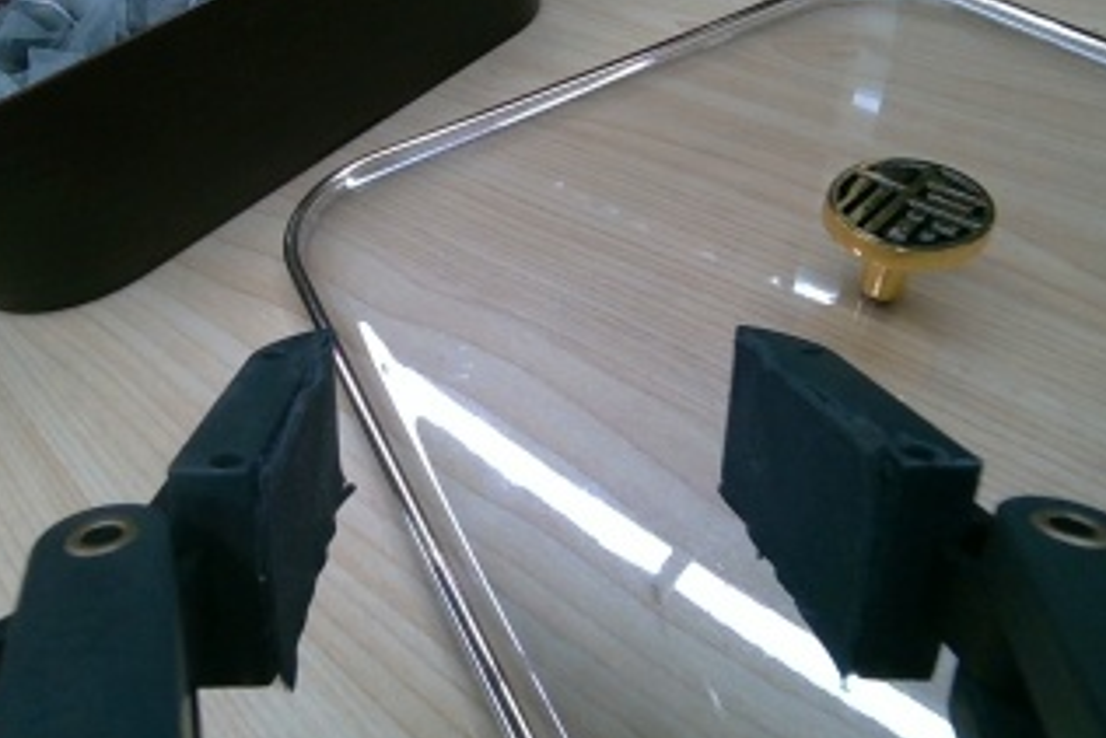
### To grasp the brass knob at x=908, y=215, what opening width is needed?
Approximately 3.2cm

### nearer the camera? the dark compartmented tray at x=54, y=190 or the brass knob at x=908, y=215
The brass knob

